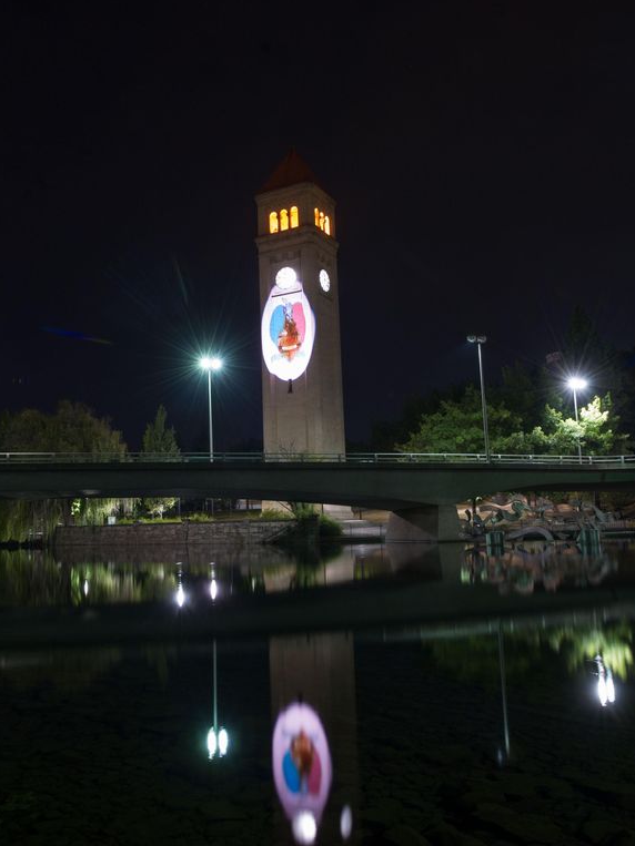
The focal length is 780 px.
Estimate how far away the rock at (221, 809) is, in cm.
667.6
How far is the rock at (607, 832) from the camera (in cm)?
606.2
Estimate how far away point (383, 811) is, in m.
6.496
